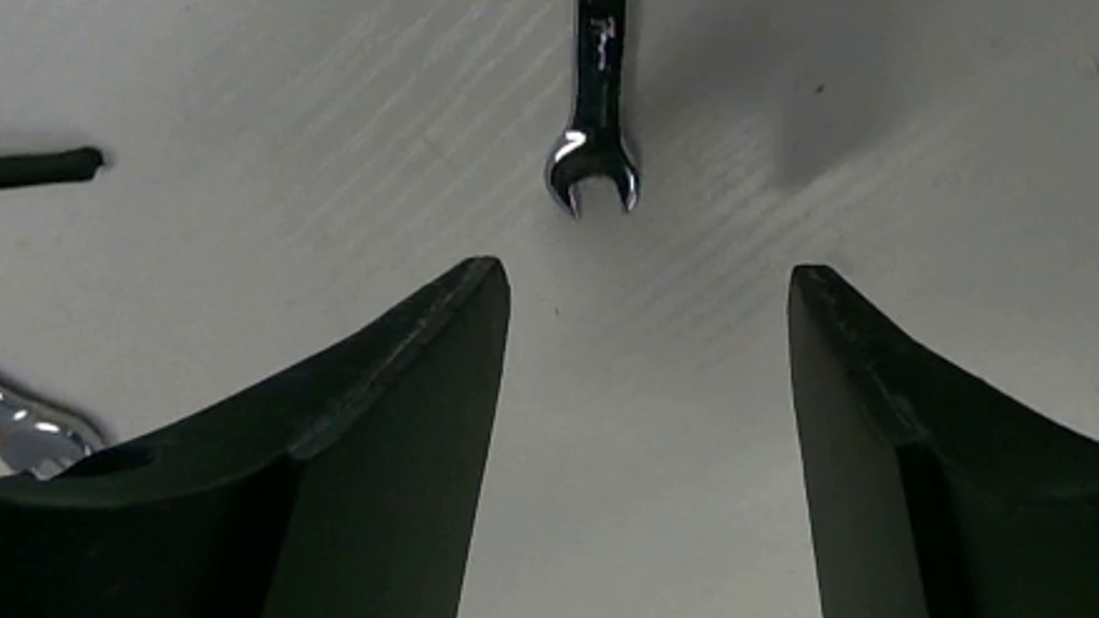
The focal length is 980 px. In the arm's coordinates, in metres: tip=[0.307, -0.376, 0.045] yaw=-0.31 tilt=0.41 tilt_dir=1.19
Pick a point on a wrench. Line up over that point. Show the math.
Wrench: at (594, 153)
Where the gripper would land: (646, 223)
Error right in the picture ~ -0.008 m
Error up in the picture ~ 0.014 m
Picture right, in the arm's axes = (cos(yaw), sin(yaw)) = (cos(-0.31), sin(-0.31)) = (0.952, -0.305)
Picture up, in the arm's axes = (-sin(yaw), cos(yaw)) = (0.305, 0.952)
Move = error right * picture right + error up * picture up = -0.008 * (0.952, -0.305) + 0.014 * (0.305, 0.952) = (-0.003, 0.016) m
Goal = tip + move = (0.307, -0.376) + (-0.003, 0.016) = (0.304, -0.360) m
Length of the move = sqrt((-0.003)**2 + 0.016**2) = 0.016 m
Lined up already (within 0.02 m)? 0.016 < 0.02, so yes
